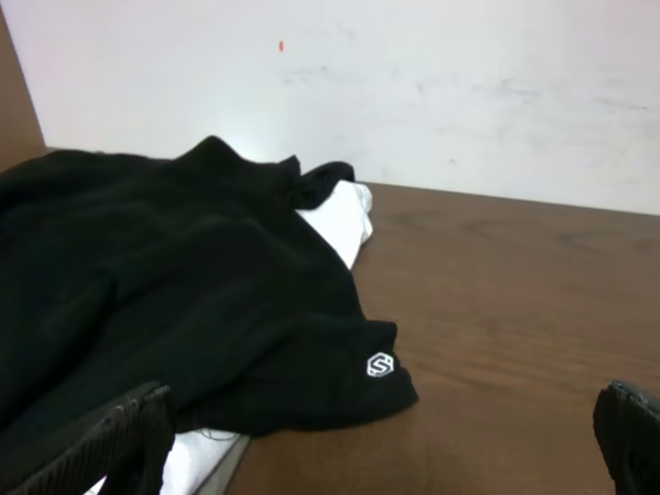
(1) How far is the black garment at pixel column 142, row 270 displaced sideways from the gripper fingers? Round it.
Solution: 16 centimeters left or so.
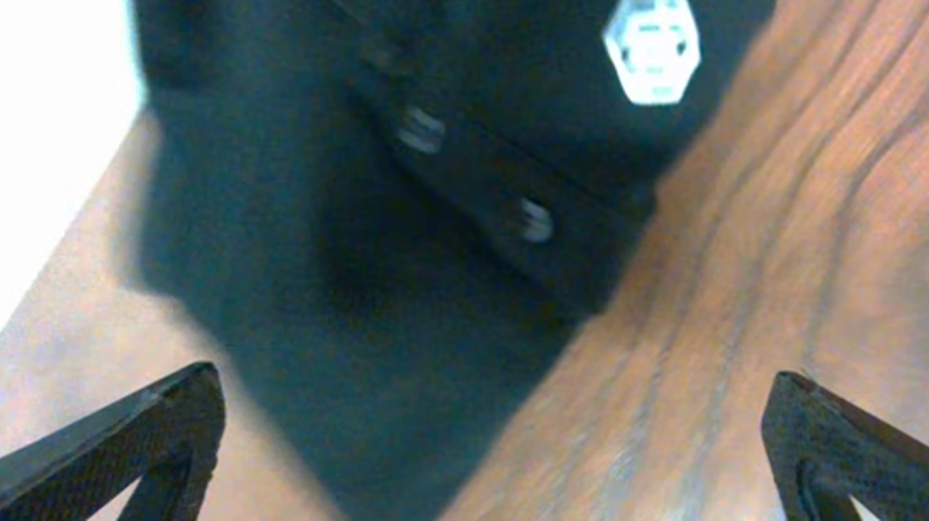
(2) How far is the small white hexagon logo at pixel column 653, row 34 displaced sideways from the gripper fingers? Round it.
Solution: 4 centimeters right or so.
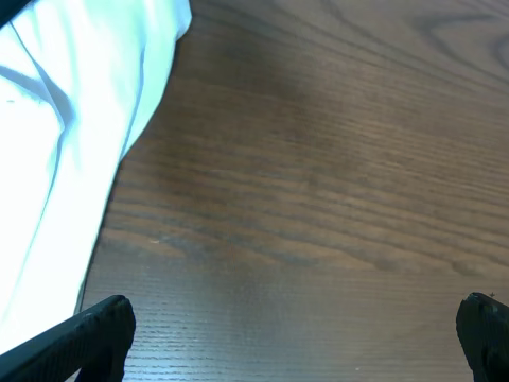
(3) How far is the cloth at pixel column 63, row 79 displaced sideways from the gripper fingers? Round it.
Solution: 15 centimeters left or so.
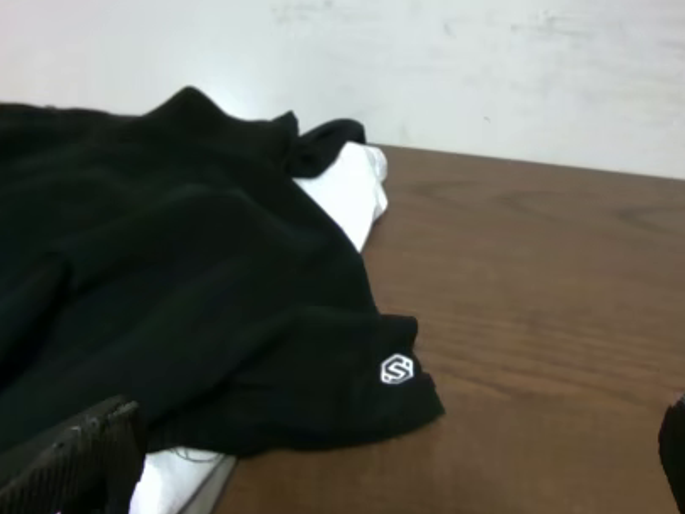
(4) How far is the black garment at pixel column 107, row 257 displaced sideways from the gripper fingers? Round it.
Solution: 16 centimeters left or so.
